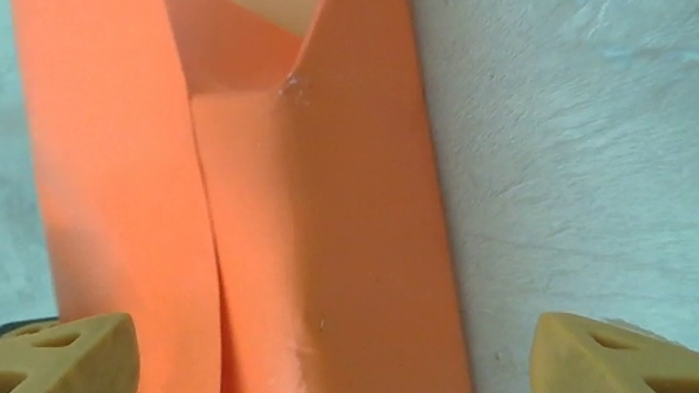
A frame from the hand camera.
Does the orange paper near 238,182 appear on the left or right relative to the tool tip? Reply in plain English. Compared with the jaws, the orange paper near 238,182 is off to the left.
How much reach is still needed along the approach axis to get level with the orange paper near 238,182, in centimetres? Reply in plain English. The approach depth from the fingertips to the orange paper near 238,182 is about 3.9 cm.
